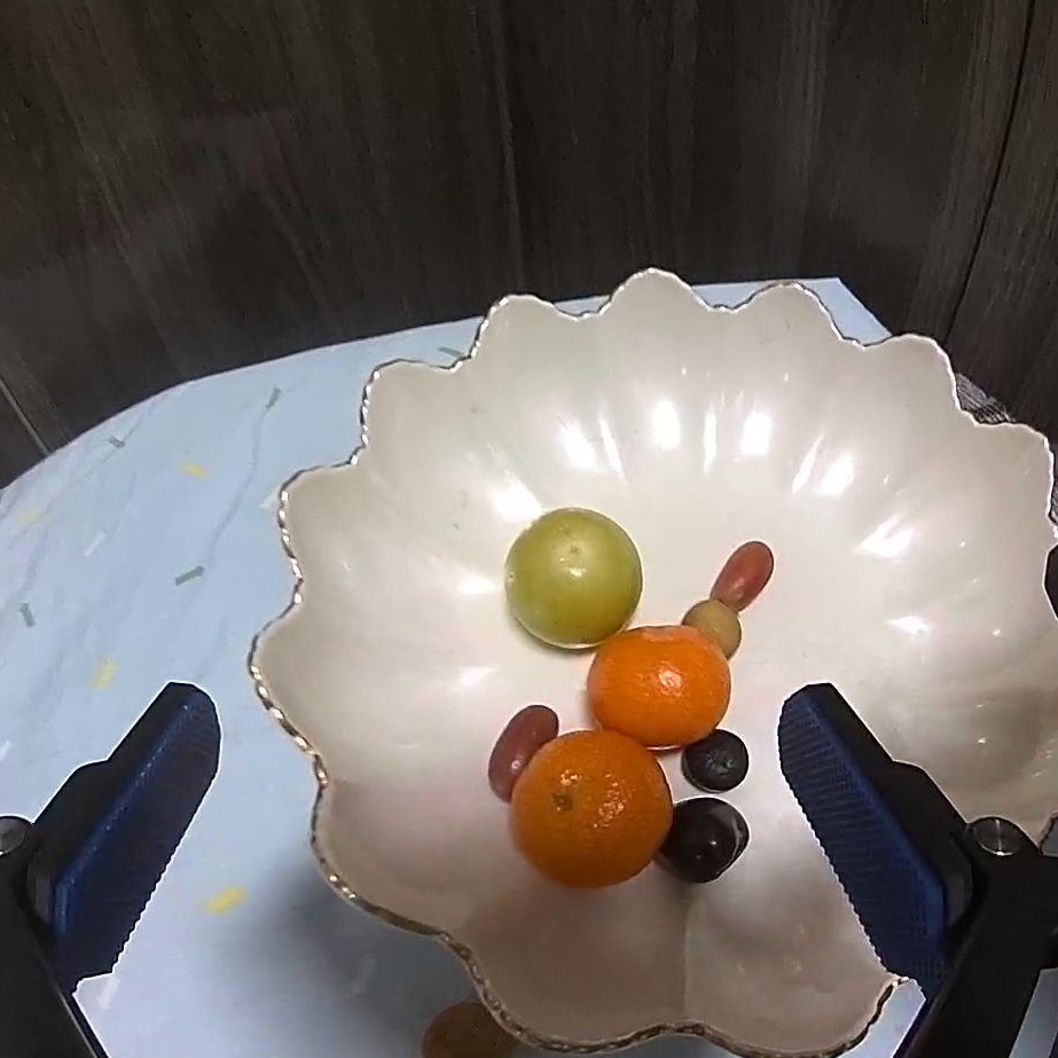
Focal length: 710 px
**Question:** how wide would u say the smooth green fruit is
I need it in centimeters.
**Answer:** 5 centimetres

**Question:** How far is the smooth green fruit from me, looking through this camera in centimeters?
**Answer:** 22 centimetres

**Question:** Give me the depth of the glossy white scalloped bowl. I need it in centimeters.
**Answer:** 26 centimetres

